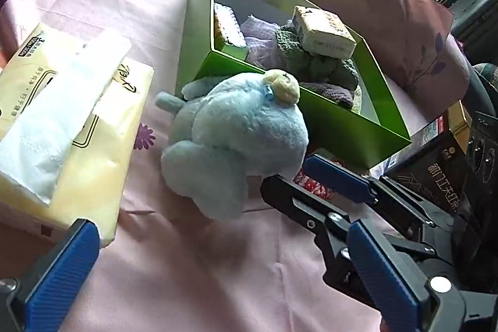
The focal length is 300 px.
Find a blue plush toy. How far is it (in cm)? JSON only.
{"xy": [240, 126], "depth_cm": 15.4}
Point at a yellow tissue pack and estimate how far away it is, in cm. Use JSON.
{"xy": [92, 179], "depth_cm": 13.0}
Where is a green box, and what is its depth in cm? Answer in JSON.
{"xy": [364, 140], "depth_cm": 29.7}
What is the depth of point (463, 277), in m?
0.10
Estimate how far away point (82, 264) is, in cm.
9.0
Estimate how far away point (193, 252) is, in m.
0.19
